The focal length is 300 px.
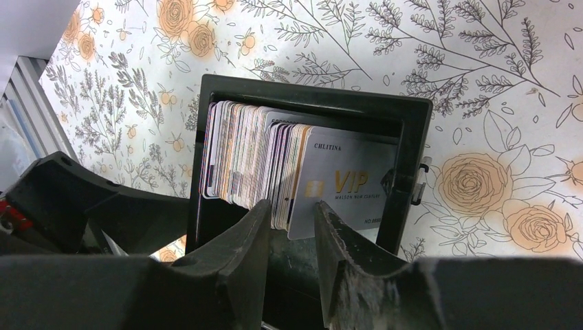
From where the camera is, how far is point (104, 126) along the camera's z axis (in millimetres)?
330

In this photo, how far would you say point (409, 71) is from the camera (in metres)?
0.188

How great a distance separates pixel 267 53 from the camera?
0.755 feet

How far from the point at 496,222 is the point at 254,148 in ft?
0.490

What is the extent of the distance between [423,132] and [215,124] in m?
0.103

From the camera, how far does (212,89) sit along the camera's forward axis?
0.528 feet

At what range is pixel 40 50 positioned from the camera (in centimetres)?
39.7

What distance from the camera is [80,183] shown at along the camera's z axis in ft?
0.649

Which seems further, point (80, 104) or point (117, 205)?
point (80, 104)

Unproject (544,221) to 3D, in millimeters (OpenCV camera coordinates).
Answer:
(141, 30, 165)

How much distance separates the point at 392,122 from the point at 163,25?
248 millimetres

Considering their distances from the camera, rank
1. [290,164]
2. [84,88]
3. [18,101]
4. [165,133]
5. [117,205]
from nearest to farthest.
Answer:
[290,164], [117,205], [165,133], [84,88], [18,101]

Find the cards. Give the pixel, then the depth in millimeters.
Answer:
[241, 152], 154 millimeters

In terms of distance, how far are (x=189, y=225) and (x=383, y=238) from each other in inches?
4.40

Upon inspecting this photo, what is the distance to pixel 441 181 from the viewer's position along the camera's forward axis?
187 millimetres

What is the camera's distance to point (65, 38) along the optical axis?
34.5cm

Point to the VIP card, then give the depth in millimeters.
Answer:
[350,181], 155 millimeters

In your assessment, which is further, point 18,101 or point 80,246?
point 18,101

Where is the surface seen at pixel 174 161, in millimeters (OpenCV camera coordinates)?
(-116, -6, 287)
